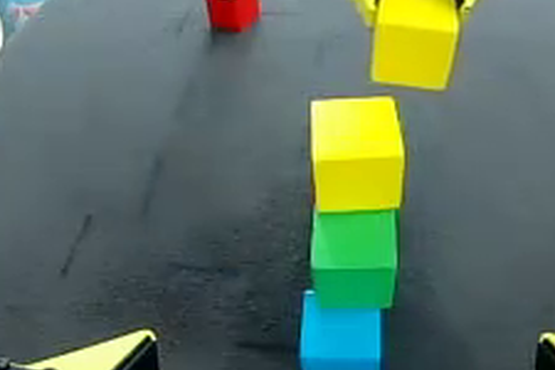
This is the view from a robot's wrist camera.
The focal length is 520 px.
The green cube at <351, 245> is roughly 30 millimeters across.
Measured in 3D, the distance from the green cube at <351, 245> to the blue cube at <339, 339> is 37 millimeters.
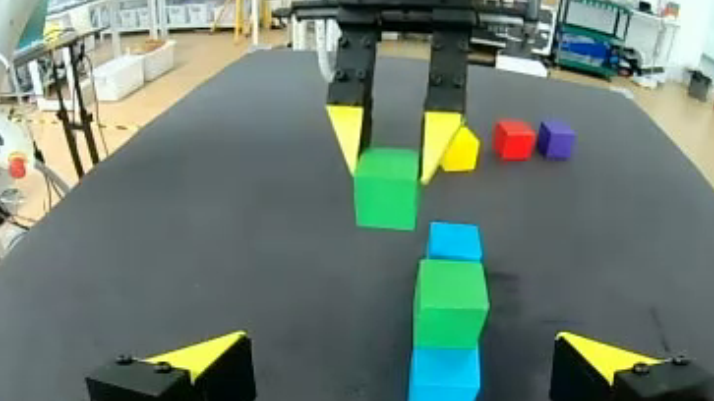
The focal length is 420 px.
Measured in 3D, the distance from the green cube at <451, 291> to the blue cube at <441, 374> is 39 millimeters.
